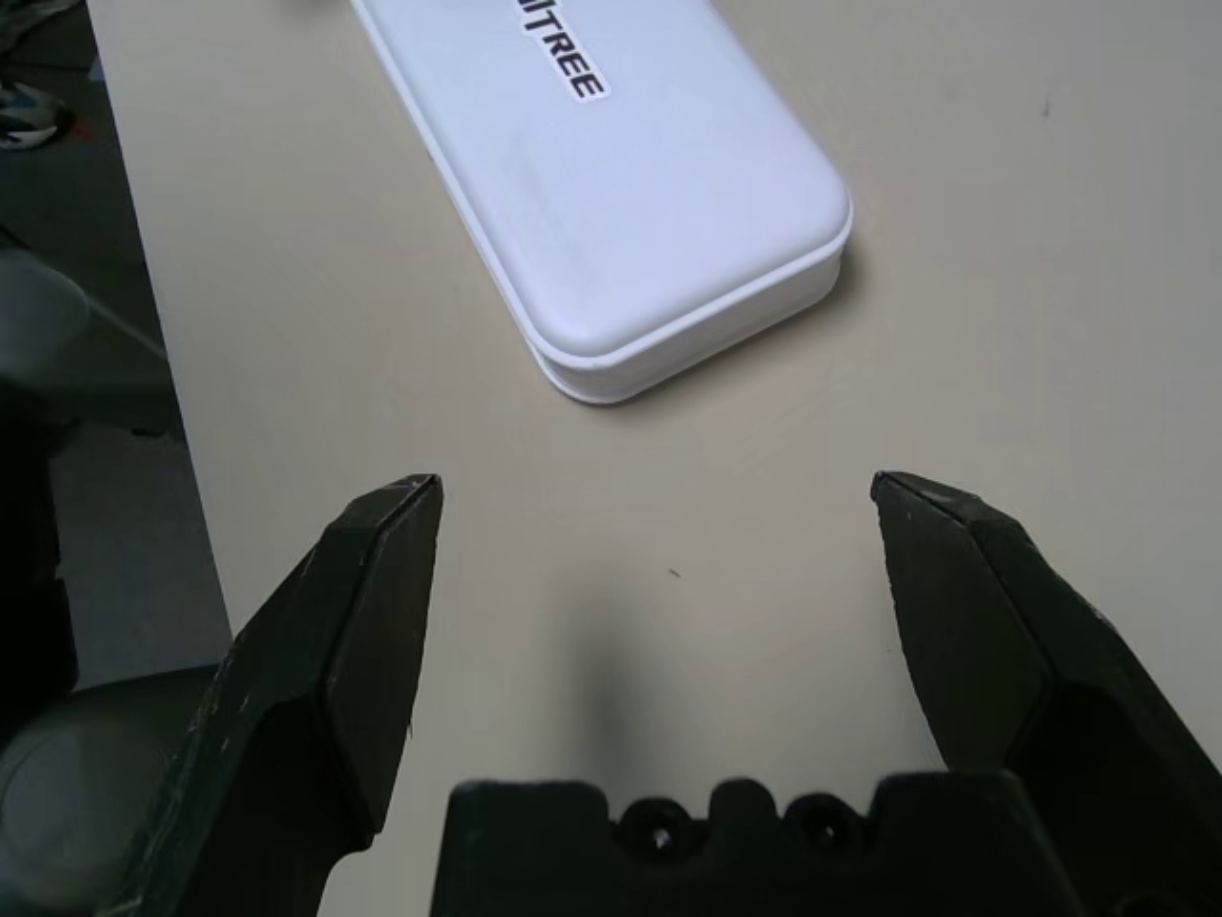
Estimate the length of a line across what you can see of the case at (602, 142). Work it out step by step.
True span ≈ 8.5 cm
Opposite edges: (460, 216), (754, 64)
Span in pixels = sqrt((754 - 460)^2 + (216 - 64)^2) = 331 px
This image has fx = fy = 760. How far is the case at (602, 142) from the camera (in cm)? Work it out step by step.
Distance from the camera = focal length * true span / span in pixels = 760 * 8.5 / 331 = 19.5 cm
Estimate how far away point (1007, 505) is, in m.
0.176
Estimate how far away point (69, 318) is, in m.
0.381
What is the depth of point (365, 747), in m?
0.086
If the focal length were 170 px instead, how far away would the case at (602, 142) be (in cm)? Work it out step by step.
Distance from the camera = focal length * true span / span in pixels = 170 * 8.5 / 331 = 4.4 cm
